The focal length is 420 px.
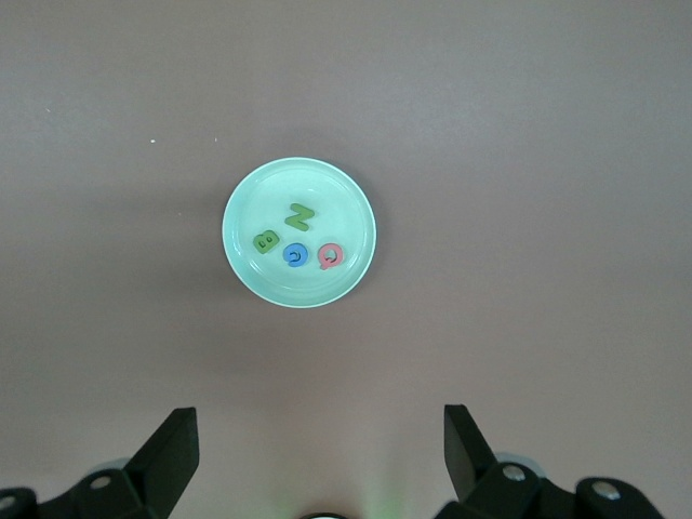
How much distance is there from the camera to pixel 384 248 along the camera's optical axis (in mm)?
569

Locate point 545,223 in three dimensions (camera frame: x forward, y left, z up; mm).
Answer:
(559, -264, 51)

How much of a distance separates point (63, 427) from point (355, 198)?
576 millimetres

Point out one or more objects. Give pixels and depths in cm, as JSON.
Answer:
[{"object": "green plate", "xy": [250, 205], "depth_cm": 54.9}]

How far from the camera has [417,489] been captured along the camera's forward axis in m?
0.67

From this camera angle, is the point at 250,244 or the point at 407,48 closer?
the point at 407,48

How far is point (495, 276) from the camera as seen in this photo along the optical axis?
1.899 ft

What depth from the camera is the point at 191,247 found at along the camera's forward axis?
56.9cm

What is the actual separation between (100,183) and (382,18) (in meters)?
0.42

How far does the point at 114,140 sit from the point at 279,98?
0.724ft

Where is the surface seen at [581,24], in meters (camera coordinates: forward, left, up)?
(0.497, -0.279, 0.284)

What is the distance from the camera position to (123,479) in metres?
0.10

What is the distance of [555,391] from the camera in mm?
625

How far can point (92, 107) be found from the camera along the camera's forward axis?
52.4cm

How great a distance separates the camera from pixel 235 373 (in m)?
0.62

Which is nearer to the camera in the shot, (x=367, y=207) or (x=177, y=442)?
(x=177, y=442)

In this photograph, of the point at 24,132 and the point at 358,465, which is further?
the point at 358,465

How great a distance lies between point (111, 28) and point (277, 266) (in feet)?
1.16
